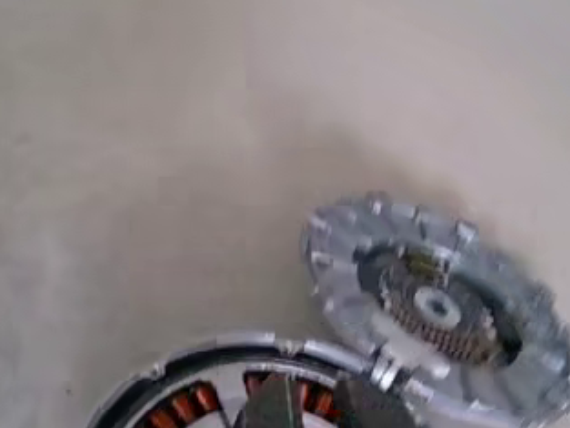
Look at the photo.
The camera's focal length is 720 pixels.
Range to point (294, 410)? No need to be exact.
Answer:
9 cm
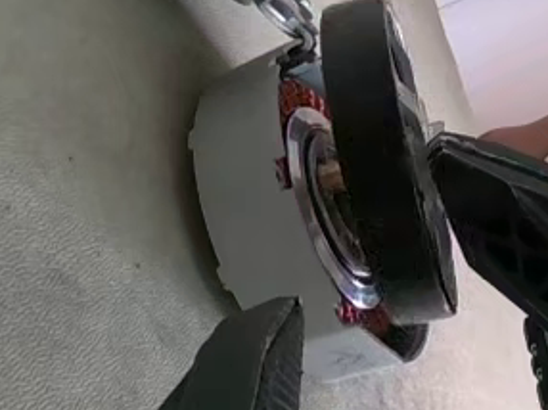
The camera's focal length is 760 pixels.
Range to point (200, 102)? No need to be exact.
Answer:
19 cm
